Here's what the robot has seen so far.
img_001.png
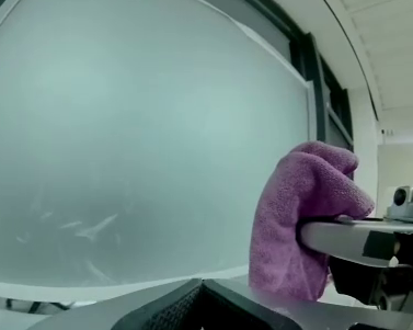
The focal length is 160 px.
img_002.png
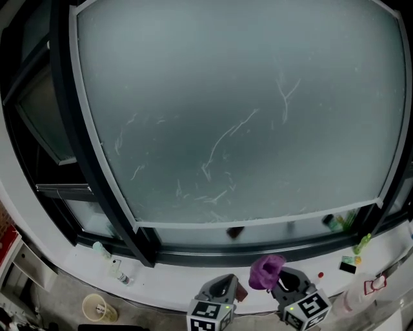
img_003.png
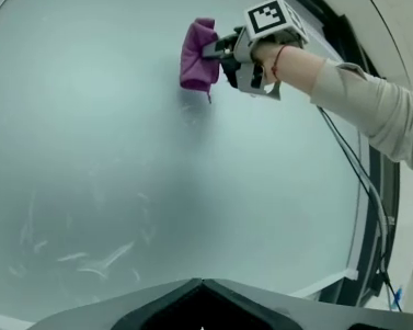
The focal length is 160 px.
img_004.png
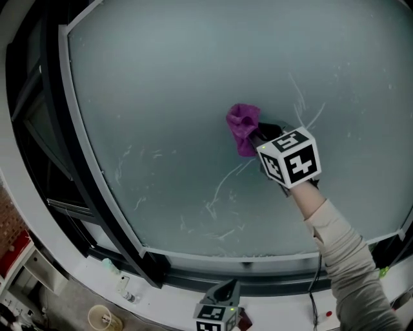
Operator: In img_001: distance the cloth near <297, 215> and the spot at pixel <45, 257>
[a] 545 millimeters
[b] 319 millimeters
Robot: a
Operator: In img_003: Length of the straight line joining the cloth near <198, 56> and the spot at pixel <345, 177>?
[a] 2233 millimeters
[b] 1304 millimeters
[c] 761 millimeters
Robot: c
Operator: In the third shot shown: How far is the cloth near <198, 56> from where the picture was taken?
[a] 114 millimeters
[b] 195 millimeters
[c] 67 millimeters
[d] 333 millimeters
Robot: d
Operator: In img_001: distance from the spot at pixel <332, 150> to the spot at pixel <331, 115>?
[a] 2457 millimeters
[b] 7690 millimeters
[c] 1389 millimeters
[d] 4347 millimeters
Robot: c
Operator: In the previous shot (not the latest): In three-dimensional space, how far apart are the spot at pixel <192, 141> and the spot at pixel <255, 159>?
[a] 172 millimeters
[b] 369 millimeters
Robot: a
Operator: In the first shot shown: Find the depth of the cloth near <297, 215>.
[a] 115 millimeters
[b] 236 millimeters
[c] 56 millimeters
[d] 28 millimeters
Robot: a
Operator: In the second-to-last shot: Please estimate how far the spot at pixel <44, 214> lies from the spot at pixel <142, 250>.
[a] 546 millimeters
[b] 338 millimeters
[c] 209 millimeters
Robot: c
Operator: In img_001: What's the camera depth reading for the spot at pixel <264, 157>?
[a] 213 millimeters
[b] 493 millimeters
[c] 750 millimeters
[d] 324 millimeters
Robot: c
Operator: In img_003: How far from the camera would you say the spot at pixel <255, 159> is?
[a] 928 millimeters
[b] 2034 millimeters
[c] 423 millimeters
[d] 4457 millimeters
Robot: c
